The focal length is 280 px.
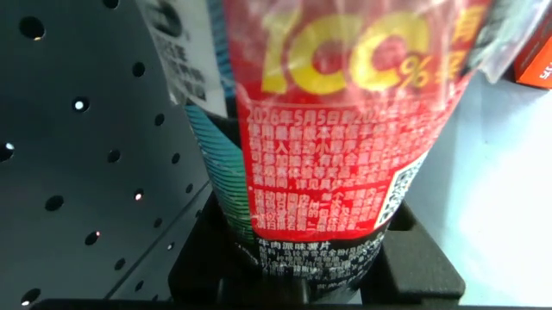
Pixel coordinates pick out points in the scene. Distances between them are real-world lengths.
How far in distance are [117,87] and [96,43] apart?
16 mm

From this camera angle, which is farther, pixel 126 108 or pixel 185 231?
pixel 185 231

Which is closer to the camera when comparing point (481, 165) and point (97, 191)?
point (97, 191)

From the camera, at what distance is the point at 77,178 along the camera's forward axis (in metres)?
0.098

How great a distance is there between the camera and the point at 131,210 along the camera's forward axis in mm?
125

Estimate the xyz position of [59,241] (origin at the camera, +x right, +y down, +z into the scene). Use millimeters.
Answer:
(-77, 30, 100)

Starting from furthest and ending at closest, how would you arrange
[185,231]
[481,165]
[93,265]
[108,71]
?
[481,165]
[185,231]
[93,265]
[108,71]

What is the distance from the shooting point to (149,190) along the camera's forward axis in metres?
0.131

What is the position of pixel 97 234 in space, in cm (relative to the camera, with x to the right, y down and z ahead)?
(-7.2, 3.1, 11.3)

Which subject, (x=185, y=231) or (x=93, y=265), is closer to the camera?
(x=93, y=265)

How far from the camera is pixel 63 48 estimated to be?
3.15 inches

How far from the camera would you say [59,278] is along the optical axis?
0.105 meters

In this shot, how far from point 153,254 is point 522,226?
0.277m

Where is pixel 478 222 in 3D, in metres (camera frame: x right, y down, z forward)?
(0.166, 0.053, 0.230)

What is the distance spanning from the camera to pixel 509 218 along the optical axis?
0.234 m

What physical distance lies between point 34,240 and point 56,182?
20 millimetres

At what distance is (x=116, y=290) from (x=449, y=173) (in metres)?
0.282

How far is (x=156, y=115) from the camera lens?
12.0 centimetres

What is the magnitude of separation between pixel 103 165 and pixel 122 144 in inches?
0.41

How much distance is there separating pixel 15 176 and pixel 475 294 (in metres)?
0.253

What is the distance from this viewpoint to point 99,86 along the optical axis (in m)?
0.093

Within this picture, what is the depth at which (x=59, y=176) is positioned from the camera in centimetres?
9.2

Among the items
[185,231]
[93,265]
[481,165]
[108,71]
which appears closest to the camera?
[108,71]
